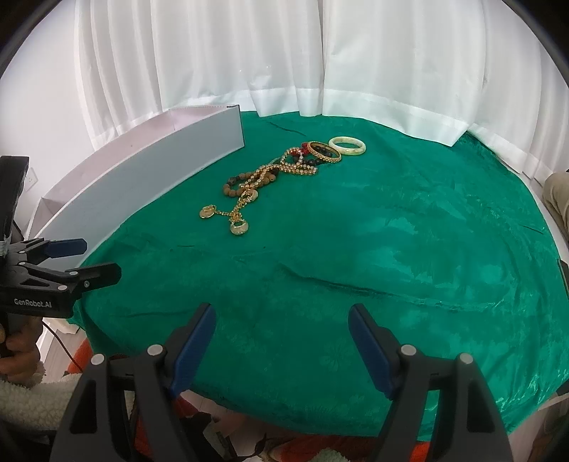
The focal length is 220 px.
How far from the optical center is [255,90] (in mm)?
542

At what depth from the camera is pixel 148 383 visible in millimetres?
50

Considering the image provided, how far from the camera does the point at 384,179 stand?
31.3 centimetres

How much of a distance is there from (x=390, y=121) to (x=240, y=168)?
0.446 m

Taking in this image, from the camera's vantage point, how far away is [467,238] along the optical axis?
0.718ft

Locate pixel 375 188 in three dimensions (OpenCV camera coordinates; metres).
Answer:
(0.139, -0.085, 0.297)

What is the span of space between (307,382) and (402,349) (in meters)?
0.104

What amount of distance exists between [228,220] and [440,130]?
1.937 ft

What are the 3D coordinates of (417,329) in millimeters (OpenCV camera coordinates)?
(122, 77, 159)

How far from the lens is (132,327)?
0.577 ft

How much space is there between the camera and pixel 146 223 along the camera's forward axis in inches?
11.29

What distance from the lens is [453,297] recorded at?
171 mm

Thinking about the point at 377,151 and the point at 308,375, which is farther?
the point at 377,151

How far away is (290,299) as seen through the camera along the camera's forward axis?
0.193 m

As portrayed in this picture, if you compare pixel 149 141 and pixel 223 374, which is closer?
pixel 223 374

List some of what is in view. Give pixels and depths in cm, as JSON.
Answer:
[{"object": "green cloth", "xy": [356, 249], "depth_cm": 22.6}]

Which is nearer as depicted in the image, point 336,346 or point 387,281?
point 336,346

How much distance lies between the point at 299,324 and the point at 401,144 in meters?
0.467
